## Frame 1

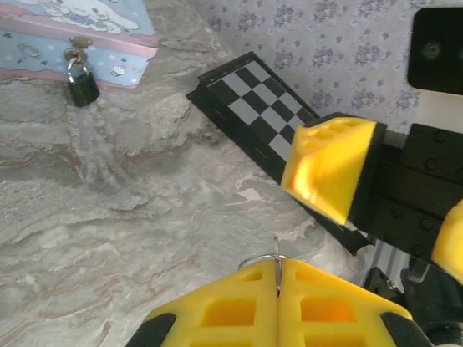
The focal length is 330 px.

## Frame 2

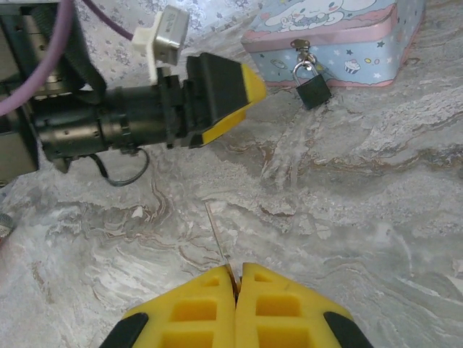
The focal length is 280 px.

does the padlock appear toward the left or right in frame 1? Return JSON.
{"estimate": "left"}
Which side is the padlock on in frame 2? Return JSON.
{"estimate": "right"}
